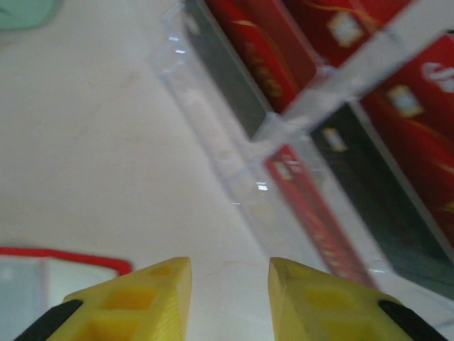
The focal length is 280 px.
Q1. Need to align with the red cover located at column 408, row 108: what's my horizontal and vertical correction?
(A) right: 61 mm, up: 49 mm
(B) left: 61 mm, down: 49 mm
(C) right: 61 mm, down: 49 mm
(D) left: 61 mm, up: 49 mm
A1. A

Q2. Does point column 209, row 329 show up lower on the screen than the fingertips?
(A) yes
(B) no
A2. A

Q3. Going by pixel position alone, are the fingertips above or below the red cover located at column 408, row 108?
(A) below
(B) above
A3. A

